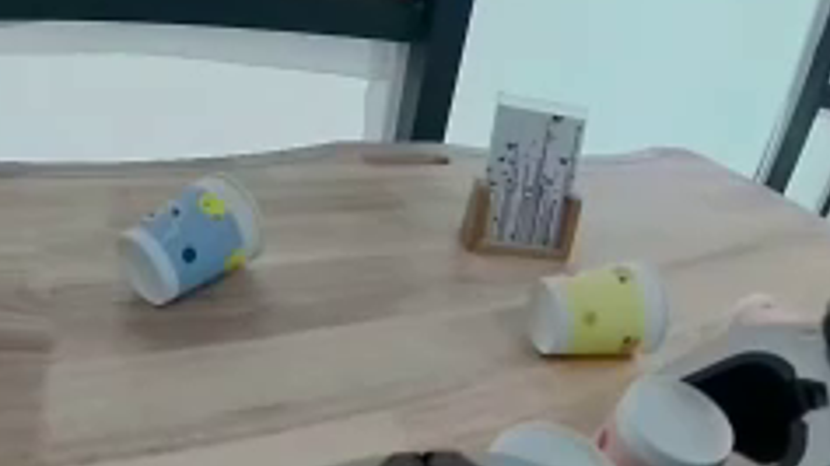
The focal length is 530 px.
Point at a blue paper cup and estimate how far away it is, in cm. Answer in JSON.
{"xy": [194, 236], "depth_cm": 33.2}
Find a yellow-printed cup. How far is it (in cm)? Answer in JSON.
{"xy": [607, 313], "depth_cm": 34.0}
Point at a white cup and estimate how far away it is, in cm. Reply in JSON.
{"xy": [667, 436], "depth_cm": 20.8}
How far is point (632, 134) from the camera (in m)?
1.364
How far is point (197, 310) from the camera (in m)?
0.342
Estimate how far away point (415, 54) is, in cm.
93.2
